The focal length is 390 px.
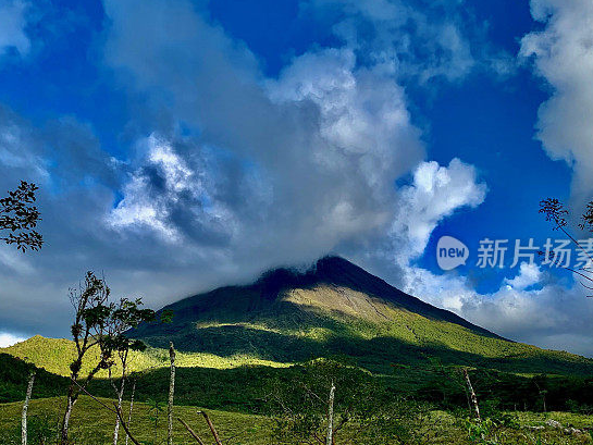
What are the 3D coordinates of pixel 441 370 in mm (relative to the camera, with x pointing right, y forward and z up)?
(3769, 10947, -4048)

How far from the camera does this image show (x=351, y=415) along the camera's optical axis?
17.9 metres

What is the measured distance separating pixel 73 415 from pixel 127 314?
28361 millimetres

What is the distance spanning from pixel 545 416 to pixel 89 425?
35.6 m

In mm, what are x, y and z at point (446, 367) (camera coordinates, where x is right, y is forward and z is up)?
(3861, 10829, -3909)

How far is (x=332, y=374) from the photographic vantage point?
17.3m

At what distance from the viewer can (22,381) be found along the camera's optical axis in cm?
4841

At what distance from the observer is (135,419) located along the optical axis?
1412 inches

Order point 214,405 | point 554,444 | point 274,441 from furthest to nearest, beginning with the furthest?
point 214,405 → point 274,441 → point 554,444

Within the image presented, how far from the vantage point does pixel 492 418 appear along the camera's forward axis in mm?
7475

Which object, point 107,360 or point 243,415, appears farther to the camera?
point 243,415

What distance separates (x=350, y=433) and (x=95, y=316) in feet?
78.3

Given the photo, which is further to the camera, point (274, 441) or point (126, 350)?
point (274, 441)

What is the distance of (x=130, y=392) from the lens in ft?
215

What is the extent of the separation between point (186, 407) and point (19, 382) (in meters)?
24.8

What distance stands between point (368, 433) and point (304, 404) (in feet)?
14.9

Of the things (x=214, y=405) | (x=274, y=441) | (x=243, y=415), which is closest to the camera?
(x=274, y=441)

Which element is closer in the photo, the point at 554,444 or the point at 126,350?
the point at 554,444

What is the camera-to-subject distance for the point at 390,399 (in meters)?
20.1

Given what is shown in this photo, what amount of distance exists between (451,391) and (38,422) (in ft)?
135

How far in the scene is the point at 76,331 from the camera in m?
12.4

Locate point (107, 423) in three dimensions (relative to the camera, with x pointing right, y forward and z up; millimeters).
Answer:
(-17101, 32097, -18223)

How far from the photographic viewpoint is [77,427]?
2847 centimetres
